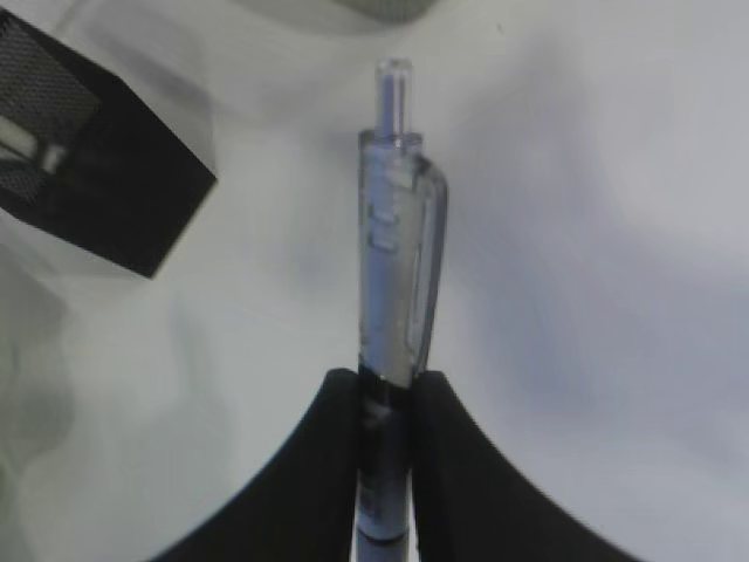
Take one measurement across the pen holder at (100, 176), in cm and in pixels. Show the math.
Actual span ≈ 7.2 cm
Edge pixels: (30, 223), (118, 78)
Span in pixels = √((118 - 30)² + (223 - 78)²) = 170 px
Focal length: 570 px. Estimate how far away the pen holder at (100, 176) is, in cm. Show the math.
Depth = focal length × actual span / span in pixels = 570 × 7.2 / 170 = 24.1 cm
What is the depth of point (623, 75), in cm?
34.5
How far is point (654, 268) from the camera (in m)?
0.314
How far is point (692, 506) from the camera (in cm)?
28.3
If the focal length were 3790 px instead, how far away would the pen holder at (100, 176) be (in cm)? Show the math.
Depth = focal length × actual span / span in pixels = 3790 × 7.2 / 170 = 160.5 cm
